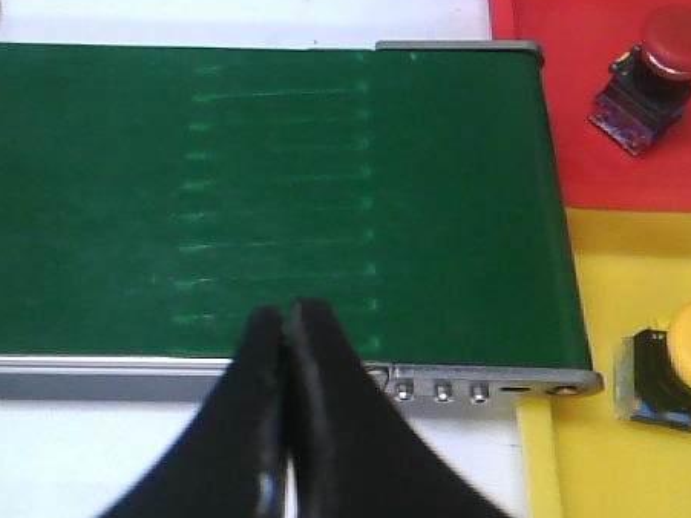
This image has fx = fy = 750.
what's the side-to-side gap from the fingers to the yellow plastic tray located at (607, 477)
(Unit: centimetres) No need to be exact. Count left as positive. -13
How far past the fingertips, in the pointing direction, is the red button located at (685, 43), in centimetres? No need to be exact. 25
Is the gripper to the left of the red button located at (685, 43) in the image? yes
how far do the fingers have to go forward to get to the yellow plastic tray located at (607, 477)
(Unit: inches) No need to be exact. 6
